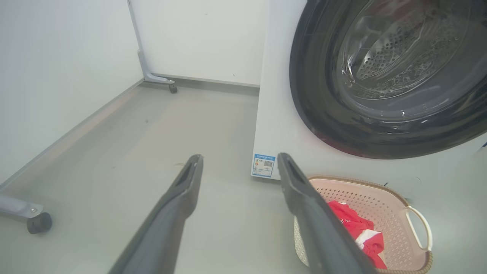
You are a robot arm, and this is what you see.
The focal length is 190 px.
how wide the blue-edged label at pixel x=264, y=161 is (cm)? The blue-edged label at pixel x=264, y=161: about 7.0 centimeters.
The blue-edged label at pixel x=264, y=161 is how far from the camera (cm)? 63.2 centimeters from the camera.
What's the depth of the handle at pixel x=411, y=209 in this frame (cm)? Depth: 46.3 centimeters.
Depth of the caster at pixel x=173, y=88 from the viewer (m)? 1.254 meters.
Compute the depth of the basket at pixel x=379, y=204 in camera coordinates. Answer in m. Around 0.550 meters.
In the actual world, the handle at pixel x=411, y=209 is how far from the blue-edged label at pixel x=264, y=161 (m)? They're about 0.416 meters apart.
